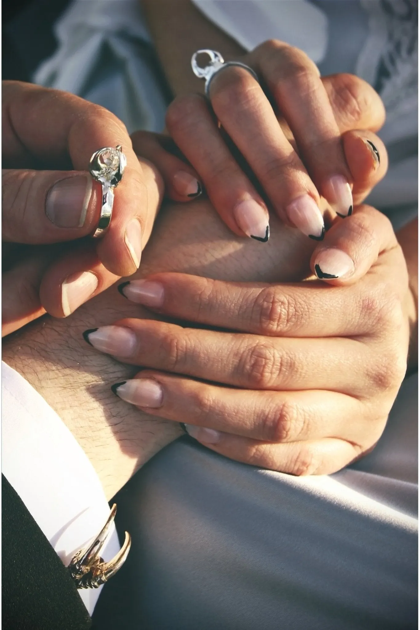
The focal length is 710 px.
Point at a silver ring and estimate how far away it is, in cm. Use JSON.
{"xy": [109, 181], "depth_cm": 20.8}
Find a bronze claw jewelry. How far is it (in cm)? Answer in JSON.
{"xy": [93, 562], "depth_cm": 21.5}
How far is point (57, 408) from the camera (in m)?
0.233
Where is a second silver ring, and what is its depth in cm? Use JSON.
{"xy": [214, 67], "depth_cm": 27.2}
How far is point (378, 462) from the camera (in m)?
0.265
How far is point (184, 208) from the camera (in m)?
0.266
